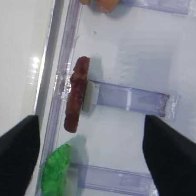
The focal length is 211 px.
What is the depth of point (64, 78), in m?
0.30
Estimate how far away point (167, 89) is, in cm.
30.7
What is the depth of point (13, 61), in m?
0.30
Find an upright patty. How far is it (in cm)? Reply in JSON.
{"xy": [76, 101], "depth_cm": 21.2}
